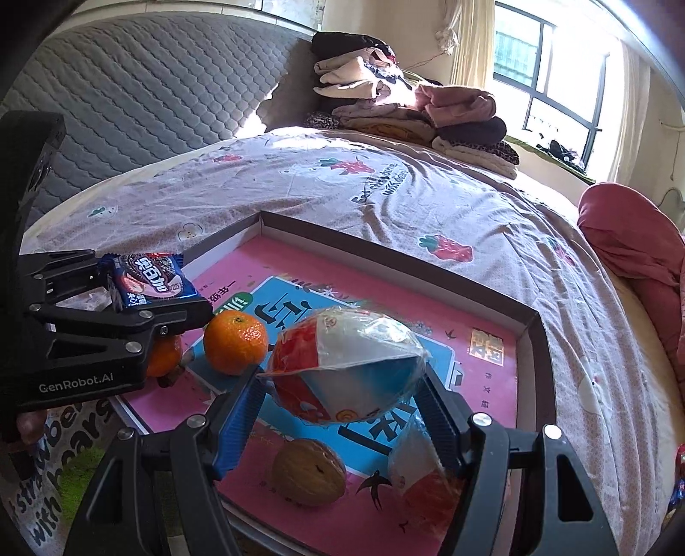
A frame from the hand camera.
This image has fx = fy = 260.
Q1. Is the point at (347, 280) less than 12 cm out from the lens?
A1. No

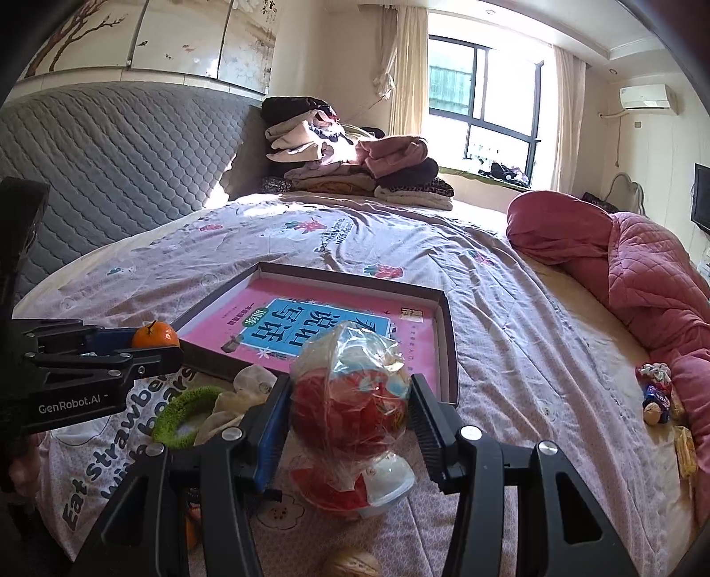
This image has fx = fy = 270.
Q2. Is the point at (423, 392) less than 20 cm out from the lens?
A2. Yes

